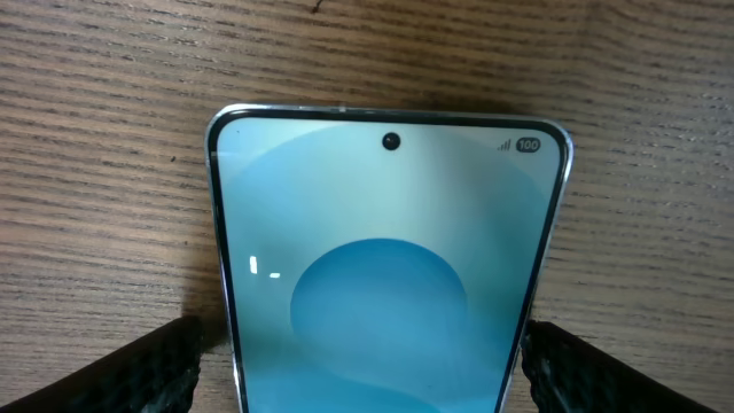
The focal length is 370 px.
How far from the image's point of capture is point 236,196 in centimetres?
7.3

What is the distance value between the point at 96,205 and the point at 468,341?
9.1 cm

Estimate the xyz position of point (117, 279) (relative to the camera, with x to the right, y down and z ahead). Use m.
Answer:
(-0.061, 0.017, 0.090)

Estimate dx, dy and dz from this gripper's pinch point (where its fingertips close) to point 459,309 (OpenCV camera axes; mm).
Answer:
(22, -10, -10)

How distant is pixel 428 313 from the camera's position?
0.085m

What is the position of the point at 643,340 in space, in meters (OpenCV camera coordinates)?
(0.077, 0.037, 0.103)

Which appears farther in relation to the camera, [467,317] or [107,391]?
[467,317]

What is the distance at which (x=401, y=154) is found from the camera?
70 millimetres

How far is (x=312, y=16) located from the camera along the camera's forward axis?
0.069 metres

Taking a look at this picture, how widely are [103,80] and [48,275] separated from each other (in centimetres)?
5.1

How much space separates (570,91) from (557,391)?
67 mm

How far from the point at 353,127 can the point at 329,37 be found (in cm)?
1.8

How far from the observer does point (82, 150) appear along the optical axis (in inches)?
3.04

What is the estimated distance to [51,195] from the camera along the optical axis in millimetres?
81

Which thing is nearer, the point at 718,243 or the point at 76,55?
the point at 76,55

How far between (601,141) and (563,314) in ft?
0.153

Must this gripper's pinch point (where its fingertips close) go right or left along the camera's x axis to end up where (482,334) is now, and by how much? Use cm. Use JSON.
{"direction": "right", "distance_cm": 2.8}

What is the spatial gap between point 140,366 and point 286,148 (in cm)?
5.2

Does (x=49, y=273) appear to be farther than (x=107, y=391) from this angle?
Yes

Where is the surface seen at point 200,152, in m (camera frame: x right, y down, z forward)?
(-0.035, -0.012, 0.078)

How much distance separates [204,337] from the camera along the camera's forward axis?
0.320ft

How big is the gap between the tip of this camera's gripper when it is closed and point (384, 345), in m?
0.009

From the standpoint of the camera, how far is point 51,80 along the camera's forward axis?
7.2cm

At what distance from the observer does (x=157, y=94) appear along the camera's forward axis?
7.3 cm

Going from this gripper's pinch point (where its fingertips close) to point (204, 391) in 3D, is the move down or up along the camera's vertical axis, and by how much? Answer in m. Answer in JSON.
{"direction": "down", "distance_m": 0.019}
